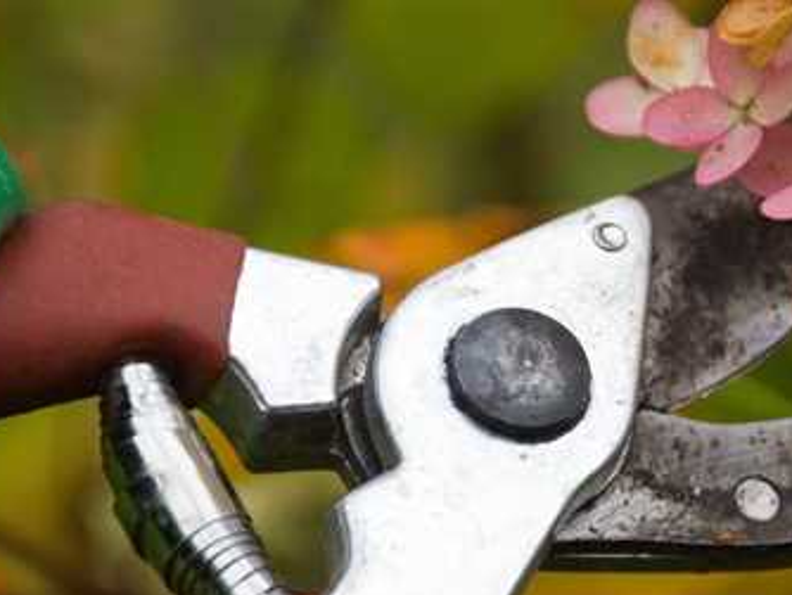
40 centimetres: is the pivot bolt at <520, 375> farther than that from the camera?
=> yep
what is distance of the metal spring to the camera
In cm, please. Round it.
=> approx. 53 centimetres
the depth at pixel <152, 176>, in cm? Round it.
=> approx. 75 centimetres
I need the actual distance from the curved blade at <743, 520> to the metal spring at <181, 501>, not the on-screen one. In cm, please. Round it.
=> approx. 8 centimetres
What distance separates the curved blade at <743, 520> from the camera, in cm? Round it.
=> approx. 55 centimetres
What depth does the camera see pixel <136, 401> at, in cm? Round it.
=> approx. 54 centimetres
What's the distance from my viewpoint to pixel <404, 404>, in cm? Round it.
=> approx. 55 centimetres
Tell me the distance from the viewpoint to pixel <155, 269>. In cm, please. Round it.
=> approx. 55 centimetres
